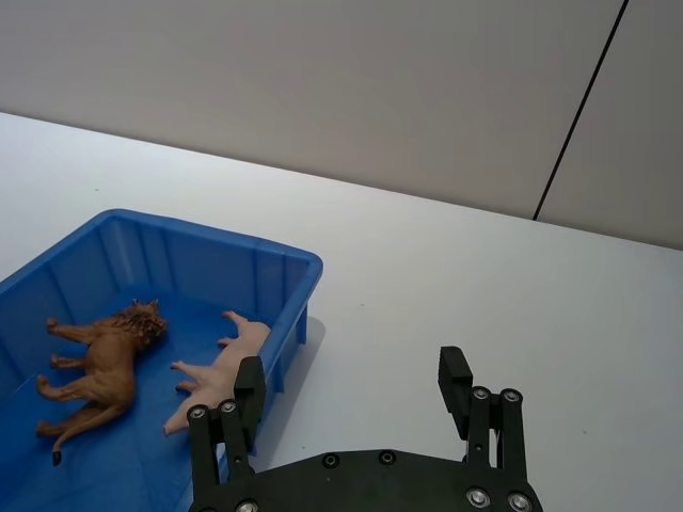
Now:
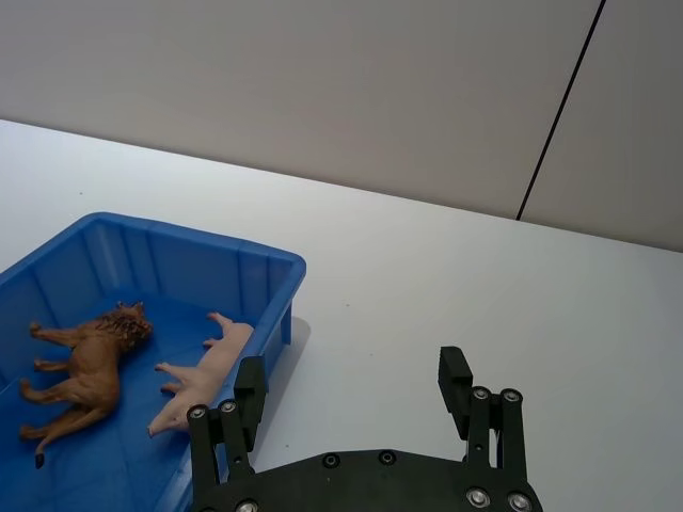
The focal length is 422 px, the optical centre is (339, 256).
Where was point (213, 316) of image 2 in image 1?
[229, 314]
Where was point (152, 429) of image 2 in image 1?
[167, 428]
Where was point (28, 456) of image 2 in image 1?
[45, 453]
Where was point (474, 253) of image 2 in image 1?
[490, 254]
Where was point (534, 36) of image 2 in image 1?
[555, 33]
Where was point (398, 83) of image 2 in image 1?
[415, 81]
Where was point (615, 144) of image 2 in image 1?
[636, 144]
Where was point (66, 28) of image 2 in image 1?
[82, 25]
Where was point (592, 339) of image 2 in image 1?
[612, 343]
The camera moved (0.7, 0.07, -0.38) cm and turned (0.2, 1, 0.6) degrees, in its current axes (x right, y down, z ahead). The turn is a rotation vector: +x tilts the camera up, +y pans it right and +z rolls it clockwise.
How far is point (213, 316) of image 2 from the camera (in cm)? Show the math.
Same point in image 1: (229, 314)
Lens distortion: small
With the camera's turn undone = (229, 314) rotated by (-0.2, -1, -0.6) degrees = (222, 317)
Disparity in x = 222 − 213 = 9 px, too small to triangulate
Estimated depth ≈ 30.6 cm
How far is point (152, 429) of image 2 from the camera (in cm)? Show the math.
Same point in image 1: (167, 428)
Lens distortion: small
With the camera's turn undone = (167, 428) rotated by (-0.2, -1, -0.6) degrees = (160, 433)
Disparity in x = 160 − 152 = 8 px, too small to triangulate
Estimated depth ≈ 23.9 cm
